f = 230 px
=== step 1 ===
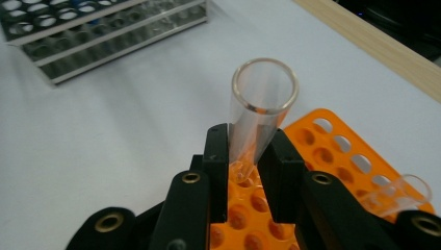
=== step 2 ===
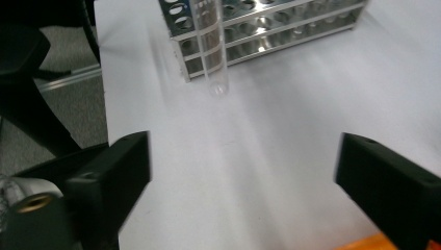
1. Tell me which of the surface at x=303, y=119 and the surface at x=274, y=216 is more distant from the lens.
the surface at x=303, y=119
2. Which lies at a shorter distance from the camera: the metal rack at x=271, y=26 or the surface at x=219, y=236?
the surface at x=219, y=236
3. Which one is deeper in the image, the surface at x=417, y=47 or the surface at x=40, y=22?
the surface at x=40, y=22
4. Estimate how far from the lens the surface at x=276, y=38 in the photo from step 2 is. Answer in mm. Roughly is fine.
about 289mm
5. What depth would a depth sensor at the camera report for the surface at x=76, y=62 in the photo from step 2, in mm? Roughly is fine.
about 1240mm
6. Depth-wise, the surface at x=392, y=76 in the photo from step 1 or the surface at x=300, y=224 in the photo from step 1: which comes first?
the surface at x=300, y=224 in the photo from step 1
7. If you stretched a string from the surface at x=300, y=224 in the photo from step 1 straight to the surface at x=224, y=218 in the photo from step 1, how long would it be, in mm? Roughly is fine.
about 26mm
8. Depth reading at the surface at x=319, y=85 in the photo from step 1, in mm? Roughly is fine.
about 295mm
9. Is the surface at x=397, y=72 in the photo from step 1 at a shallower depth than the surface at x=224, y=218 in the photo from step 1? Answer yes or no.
no
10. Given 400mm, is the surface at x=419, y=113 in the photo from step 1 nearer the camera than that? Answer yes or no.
yes
